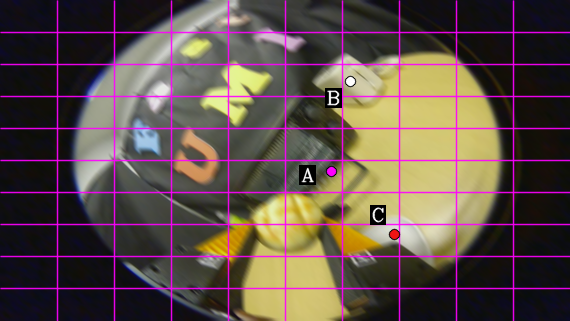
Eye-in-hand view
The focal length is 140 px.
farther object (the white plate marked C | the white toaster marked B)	white toaster
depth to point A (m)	0.37
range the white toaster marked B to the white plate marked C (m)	0.41
